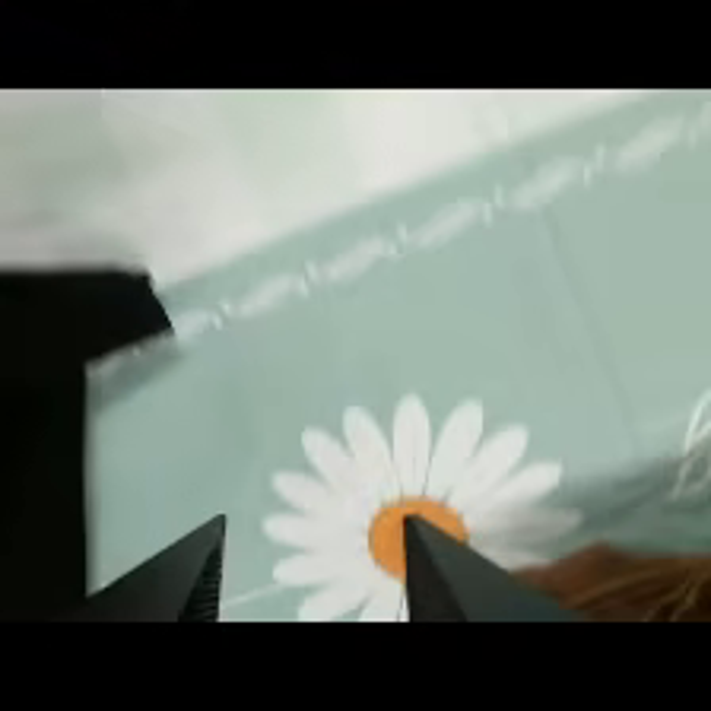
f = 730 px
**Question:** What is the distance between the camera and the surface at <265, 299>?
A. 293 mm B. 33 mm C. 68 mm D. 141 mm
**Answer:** A

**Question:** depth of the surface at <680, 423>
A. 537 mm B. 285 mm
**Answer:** B

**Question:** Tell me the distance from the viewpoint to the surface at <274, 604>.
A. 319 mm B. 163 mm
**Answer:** A

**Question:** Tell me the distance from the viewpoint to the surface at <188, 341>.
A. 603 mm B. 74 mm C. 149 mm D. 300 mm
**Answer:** D

